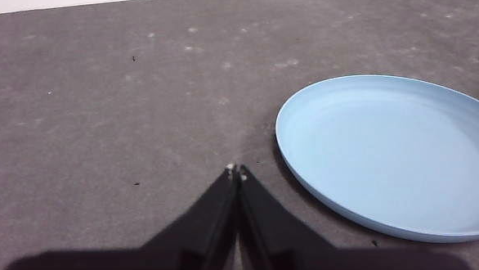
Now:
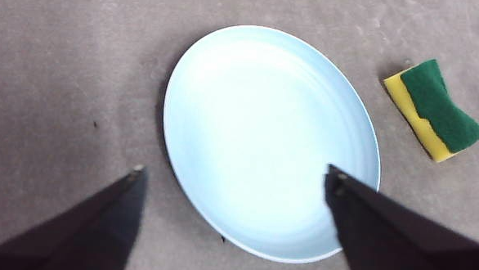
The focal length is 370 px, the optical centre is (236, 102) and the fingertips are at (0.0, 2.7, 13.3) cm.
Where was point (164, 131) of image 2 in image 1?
[286, 162]
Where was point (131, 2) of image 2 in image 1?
[238, 96]
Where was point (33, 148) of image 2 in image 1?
[181, 191]
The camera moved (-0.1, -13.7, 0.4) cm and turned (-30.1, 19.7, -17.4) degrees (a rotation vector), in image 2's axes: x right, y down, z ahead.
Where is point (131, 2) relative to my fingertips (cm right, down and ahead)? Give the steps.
In image 1: (238, 96)
Lens distortion: small
With the camera's turn undone = (238, 96) rotated by (30.1, -19.7, 17.4) degrees = (131, -149)
Parallax in y = -149 - 2 = -151 px
Pixels from centre = -149 - 102 = -251 px
Depth = (focal length × move down - pixels from centre × move ahead) / parallax = (370 × (-13.7) - (-251) × 0.4) / (-151) = (-5069 - (-100.4)) / (-151) = -4968.6 / (-151) = 32.9 cm
Right of the camera = (x - centre x) × depth / focal length = (131 - 236) × 32.9 / 370 = -9.3 cm
Down from the camera = (y - centre y) × depth / focal length = (2 - 102) × 32.9 / 370 = -8.9 cm
Offset = (right, down, depth) - fingertips = (-9.3, -8.9, 32.9) - (0.0, 2.7, 13.3) = (-9.3, -11.6, 19.6) cm
Between the fingers? no
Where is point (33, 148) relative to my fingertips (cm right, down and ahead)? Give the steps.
In image 1: (181, 191)
Lens distortion: small
With the camera's turn undone = (181, 191) rotated by (30.1, -19.7, 17.4) degrees = (37, -55)
Parallax in y = -55 - 148 = -203 px
Pixels from centre = -55 - 102 = -157 px
Depth = (focal length × move down - pixels from centre × move ahead) / parallax = (370 × (-13.7) - (-157) × 0.4) / (-203) = (-5069 - (-62.8)) / (-203) = -5006.2 / (-203) = 24.7 cm
Right of the camera = (x - centre x) × depth / focal length = (33 - 236) × 24.7 / 370 = -13.6 cm
Down from the camera = (y - centre y) × depth / focal length = (148 - 102) × 24.7 / 370 = 3.1 cm
Offset = (right, down, depth) - fingertips = (-13.6, 3.1, 24.7) - (0.0, 2.7, 13.3) = (-13.6, 0.4, 11.4) cm
Between the fingers? no
